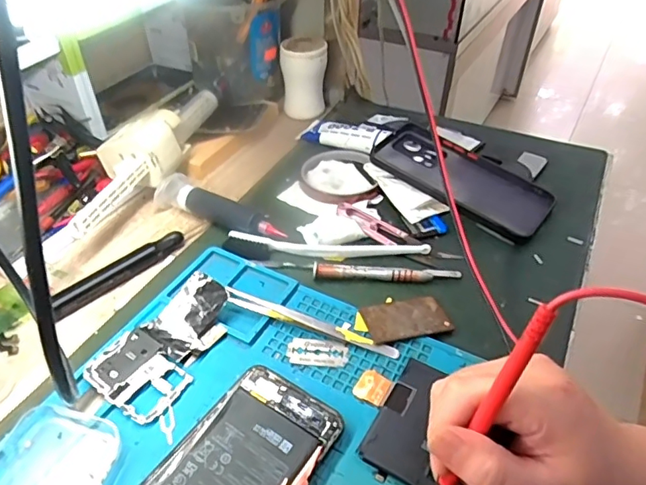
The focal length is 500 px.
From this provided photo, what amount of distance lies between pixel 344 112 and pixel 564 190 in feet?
0.859

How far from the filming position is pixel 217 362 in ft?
1.126

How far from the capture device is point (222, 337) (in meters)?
0.357

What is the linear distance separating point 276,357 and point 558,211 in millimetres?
284

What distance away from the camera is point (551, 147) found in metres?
0.554

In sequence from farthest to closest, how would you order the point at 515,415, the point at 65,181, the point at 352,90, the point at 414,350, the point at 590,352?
the point at 590,352 → the point at 352,90 → the point at 65,181 → the point at 414,350 → the point at 515,415

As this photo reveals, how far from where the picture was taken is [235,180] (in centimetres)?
51.6

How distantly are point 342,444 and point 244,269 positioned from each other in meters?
0.163

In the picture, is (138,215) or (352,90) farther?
(352,90)

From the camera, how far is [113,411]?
12.15 inches

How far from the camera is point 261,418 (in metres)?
0.303

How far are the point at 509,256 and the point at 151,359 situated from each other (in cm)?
29.1

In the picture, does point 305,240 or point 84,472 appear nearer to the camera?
point 84,472

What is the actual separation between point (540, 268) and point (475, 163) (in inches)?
5.19

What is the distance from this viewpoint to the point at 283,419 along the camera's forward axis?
1.000 feet

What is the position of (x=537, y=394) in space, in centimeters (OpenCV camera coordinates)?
(9.9, 7.0, 24.1)

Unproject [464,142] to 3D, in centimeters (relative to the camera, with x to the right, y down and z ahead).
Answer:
(15.3, -10.8, 55.7)

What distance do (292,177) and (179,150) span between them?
0.378 ft

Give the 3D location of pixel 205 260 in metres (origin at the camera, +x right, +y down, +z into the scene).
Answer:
(-0.098, 0.015, 0.416)

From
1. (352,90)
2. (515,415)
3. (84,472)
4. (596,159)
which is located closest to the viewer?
(515,415)

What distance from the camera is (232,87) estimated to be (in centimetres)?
58.8

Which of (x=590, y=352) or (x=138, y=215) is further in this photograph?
(x=590, y=352)

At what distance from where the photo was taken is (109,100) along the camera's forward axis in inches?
25.28
